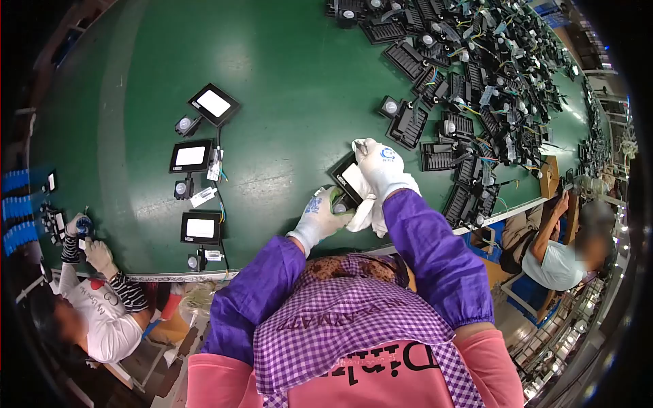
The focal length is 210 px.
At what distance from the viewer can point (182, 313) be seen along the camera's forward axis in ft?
1.170

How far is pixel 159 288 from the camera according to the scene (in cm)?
62.0

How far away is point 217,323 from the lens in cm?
22.0

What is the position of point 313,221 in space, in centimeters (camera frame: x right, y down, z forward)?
(-2.0, 2.5, 36.9)

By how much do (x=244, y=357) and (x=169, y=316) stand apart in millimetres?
945

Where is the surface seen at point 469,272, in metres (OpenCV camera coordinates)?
(0.207, 0.093, 0.239)

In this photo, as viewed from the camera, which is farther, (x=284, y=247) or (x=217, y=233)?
(x=217, y=233)

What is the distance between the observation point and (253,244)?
47.7 centimetres

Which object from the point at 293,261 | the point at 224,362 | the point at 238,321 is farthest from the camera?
the point at 293,261

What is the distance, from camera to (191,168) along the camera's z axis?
0.376m

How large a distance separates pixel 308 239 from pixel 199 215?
0.265 meters

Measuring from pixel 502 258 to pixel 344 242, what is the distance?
1.132 metres

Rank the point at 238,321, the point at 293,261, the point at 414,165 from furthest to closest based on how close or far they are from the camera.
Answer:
1. the point at 414,165
2. the point at 293,261
3. the point at 238,321

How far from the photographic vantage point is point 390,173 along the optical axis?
0.370 m

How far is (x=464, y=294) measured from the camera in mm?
216

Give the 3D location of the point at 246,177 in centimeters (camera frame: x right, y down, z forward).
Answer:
(-16.9, -6.5, 43.1)

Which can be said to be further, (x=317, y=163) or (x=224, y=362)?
(x=317, y=163)

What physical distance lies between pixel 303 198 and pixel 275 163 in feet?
0.331

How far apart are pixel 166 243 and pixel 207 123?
335 millimetres

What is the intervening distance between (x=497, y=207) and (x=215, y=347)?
2.657ft

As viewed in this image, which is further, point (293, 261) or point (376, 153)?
point (376, 153)

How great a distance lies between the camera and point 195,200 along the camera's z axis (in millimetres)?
424

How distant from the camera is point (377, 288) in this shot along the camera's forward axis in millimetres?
292
